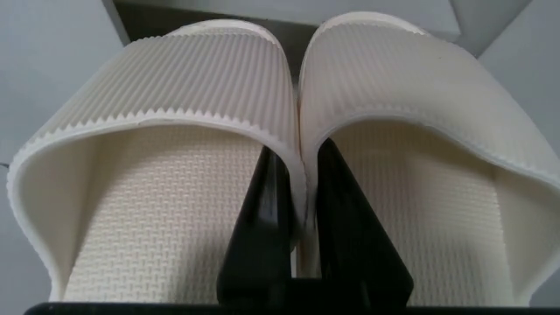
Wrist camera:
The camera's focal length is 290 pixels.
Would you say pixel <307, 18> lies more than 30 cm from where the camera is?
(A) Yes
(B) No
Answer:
B
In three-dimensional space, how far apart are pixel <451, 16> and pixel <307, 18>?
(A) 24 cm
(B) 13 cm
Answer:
B
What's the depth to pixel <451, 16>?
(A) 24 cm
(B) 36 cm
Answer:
A
